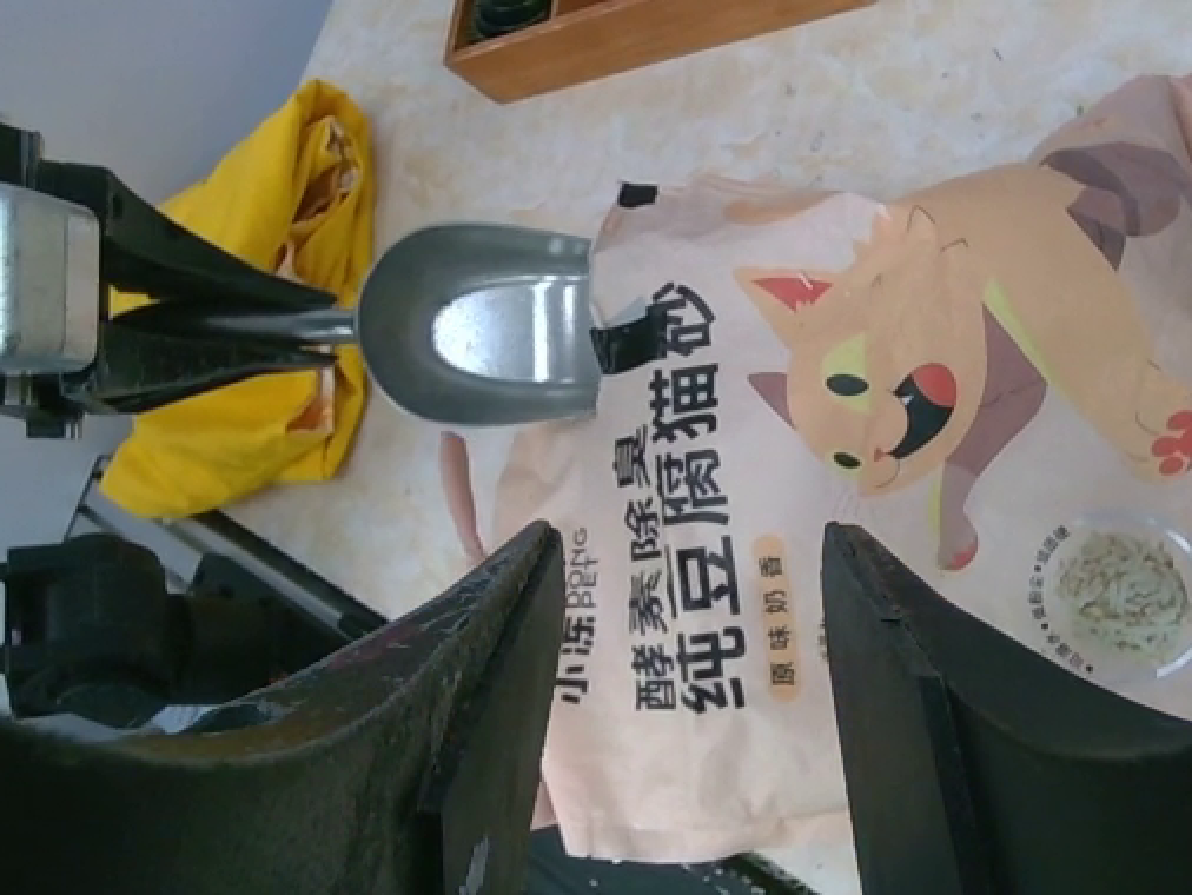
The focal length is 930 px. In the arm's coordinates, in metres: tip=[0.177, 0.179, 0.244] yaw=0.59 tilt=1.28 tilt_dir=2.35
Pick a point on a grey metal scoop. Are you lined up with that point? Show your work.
Grey metal scoop: at (467, 323)
Going straight down, the gripper lands at: (1040, 654)
Gap right in the image ≈ -0.183 m
Gap up in the image ≈ 0.129 m
Image right, in the arm's axes = (cos(yaw), sin(yaw)) = (cos(0.59), sin(0.59)) = (0.831, 0.556)
Image up, in the arm's axes = (-sin(yaw), cos(yaw)) = (-0.556, 0.831)
Move = gap right × image right + gap up × image up = -0.183 × (0.831, 0.556) + 0.129 × (-0.556, 0.831) = (-0.224, 0.005) m
New position = tip + move = (0.177, 0.179) + (-0.224, 0.005) = (-0.047, 0.184) m
Distance to move = √((-0.224)² + 0.005²) = 0.224 m
Lined up (within 0.02 m)? 0.224 ≥ 0.02, so no
